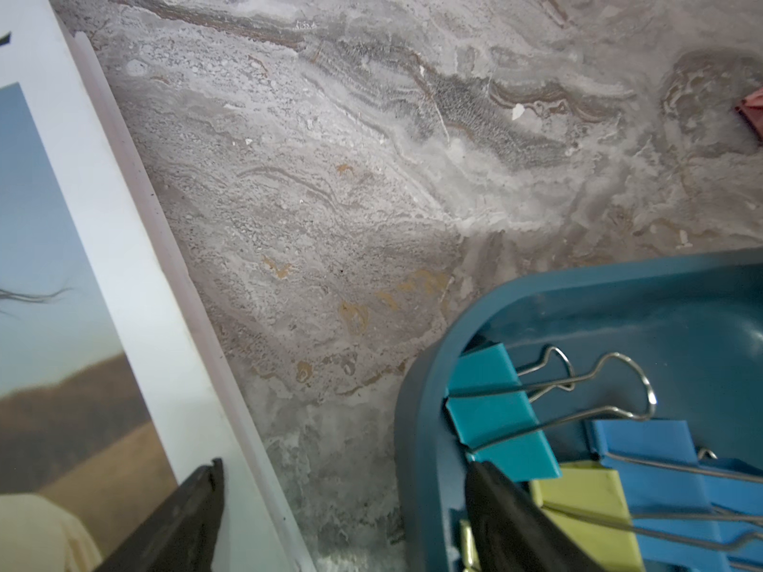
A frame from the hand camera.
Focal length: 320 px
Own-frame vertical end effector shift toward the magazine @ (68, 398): Up.
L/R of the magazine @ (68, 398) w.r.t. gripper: Left.
